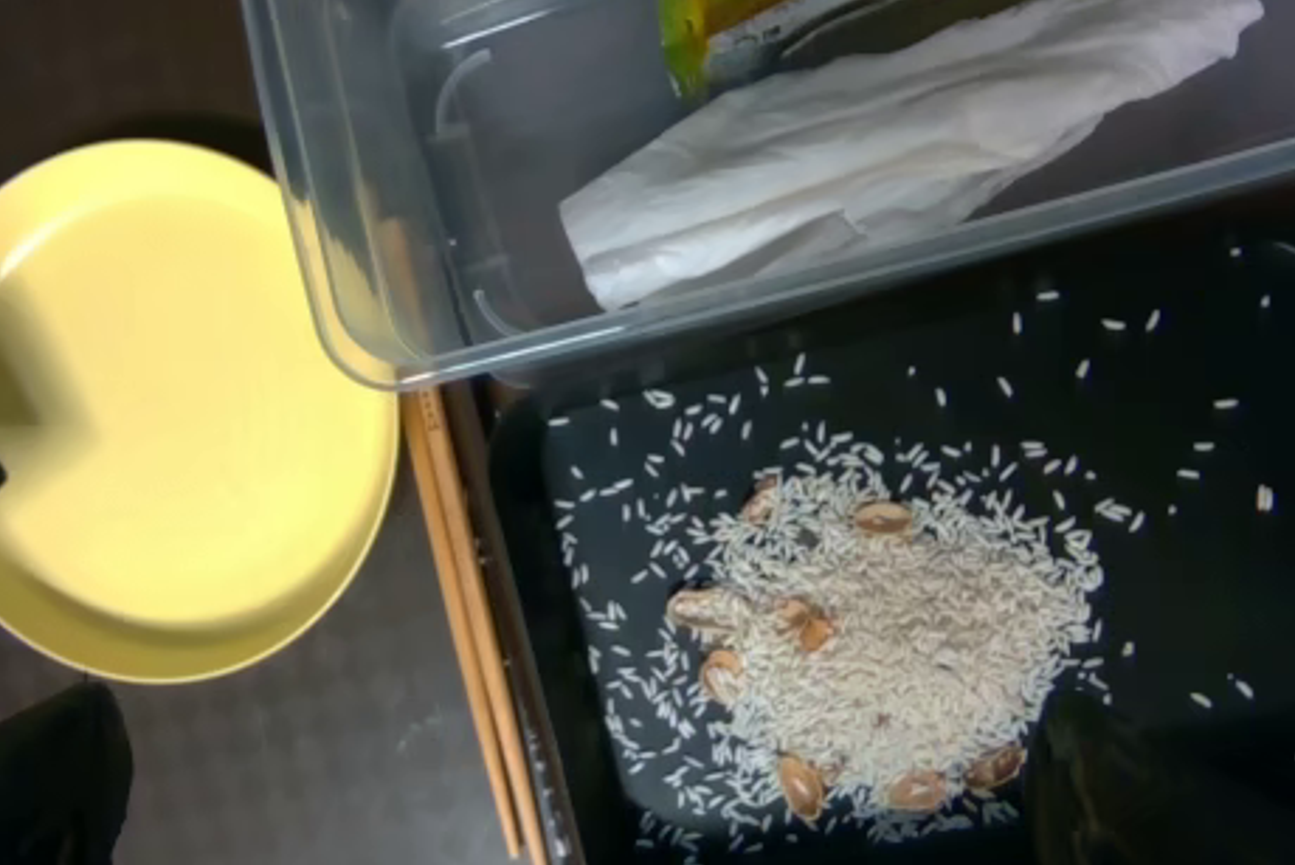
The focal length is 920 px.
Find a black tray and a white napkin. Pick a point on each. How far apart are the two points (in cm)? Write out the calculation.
Black tray: pixel (1234, 595), depth ≈ 28.4 cm
White napkin: pixel (860, 150), depth ≈ 26.6 cm
Difference across the image ≈ 18.2 cm
Depth difference = 28.4 - 26.6 = 1.8 cm
Straight-line distance = √(difference across the image² + depth difference²) = √(18.2² + 1.8²) = 18.3 cm
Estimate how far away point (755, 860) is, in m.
0.311
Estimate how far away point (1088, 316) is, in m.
0.285
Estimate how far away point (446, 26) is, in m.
0.302
